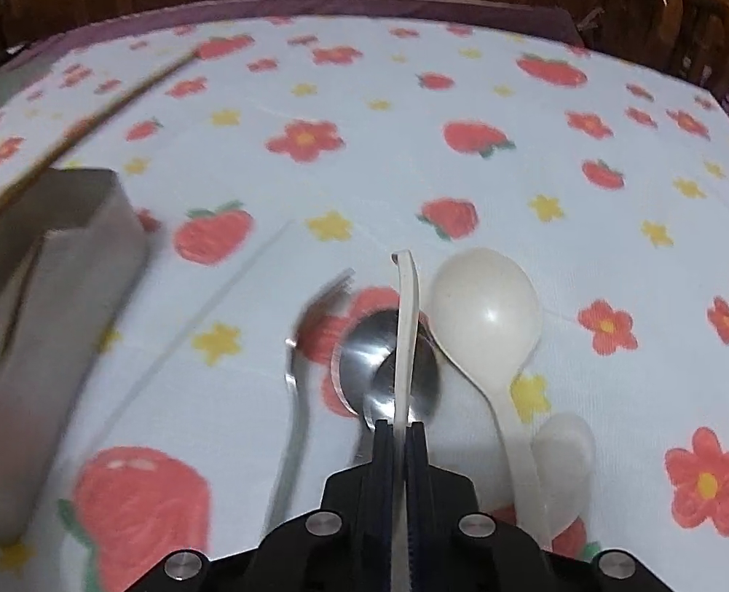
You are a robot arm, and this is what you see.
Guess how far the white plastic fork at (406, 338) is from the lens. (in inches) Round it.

~6 in

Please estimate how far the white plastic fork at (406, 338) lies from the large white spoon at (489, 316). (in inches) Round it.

~3 in

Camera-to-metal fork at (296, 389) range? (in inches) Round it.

~8 in

